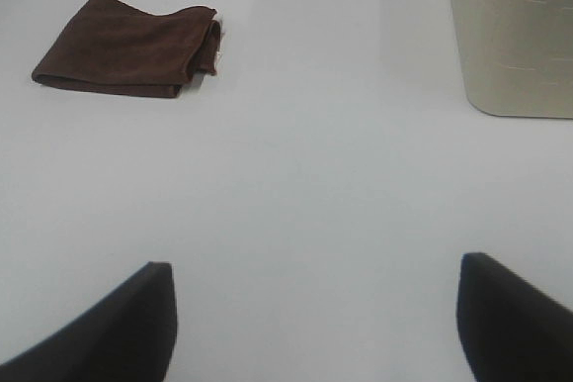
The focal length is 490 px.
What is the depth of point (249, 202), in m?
0.42
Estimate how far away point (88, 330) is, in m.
0.09
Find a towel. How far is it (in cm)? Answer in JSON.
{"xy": [128, 46], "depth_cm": 54.2}
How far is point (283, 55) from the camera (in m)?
0.54
